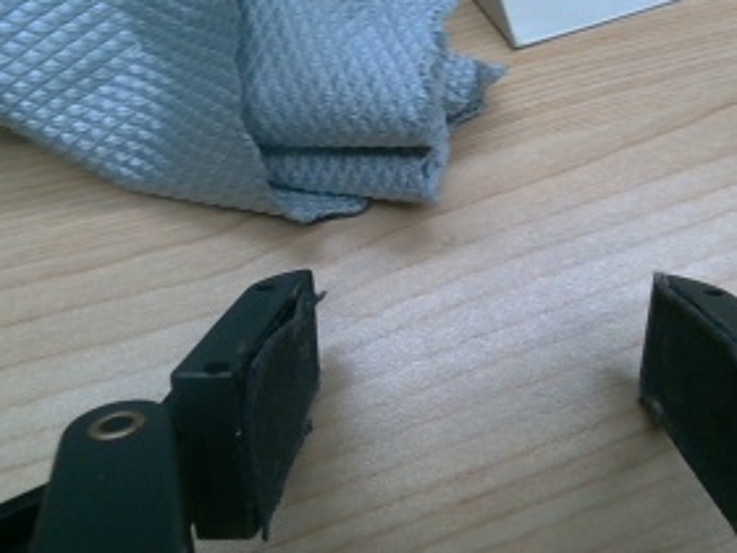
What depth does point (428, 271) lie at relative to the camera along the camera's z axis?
0.385 feet

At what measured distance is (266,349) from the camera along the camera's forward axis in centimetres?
7.3

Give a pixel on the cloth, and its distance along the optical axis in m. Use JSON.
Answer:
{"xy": [198, 85], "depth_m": 0.118}

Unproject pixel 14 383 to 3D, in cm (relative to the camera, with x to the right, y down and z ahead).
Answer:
(-6.5, 2.0, 11.3)

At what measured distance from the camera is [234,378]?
6.6 cm

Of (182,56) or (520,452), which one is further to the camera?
(182,56)

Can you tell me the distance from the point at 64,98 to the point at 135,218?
1.06 inches

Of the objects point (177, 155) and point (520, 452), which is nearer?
point (520, 452)

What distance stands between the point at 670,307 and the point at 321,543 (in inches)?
2.61

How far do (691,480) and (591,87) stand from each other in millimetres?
96

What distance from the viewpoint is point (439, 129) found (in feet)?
0.378

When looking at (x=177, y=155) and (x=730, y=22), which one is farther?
(x=730, y=22)

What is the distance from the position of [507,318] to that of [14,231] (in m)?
0.107

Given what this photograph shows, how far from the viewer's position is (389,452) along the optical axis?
0.100 m

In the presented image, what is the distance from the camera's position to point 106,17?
0.120 m

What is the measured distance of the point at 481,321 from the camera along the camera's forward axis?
11.1cm

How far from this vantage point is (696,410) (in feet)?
0.240

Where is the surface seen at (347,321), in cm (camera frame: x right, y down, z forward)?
(-0.4, 0.9, 11.3)
